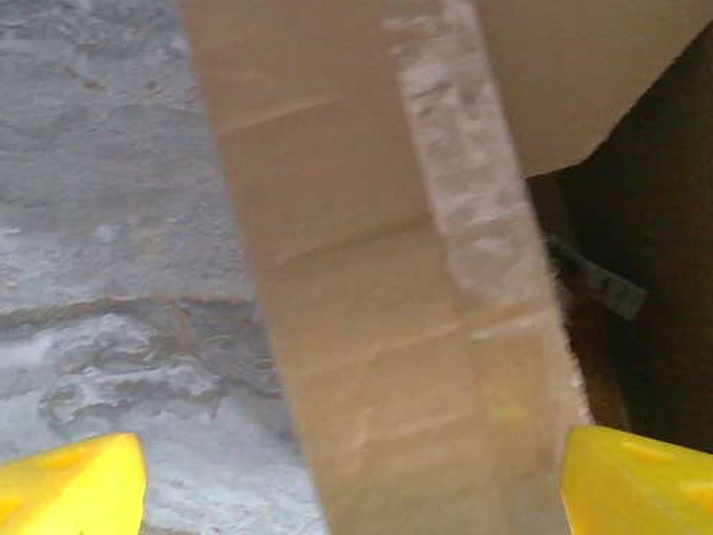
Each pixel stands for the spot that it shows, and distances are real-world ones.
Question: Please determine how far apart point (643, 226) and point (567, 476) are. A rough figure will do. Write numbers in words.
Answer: Sixteen centimetres.

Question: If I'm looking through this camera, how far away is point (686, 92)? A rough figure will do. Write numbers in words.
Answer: Seventeen centimetres.

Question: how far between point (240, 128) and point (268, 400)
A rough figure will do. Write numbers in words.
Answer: Twenty centimetres.

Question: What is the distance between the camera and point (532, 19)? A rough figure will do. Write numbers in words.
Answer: Thirteen centimetres.

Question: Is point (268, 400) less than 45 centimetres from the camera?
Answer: Yes.

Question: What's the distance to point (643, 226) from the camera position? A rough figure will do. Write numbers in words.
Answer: Twenty-two centimetres.

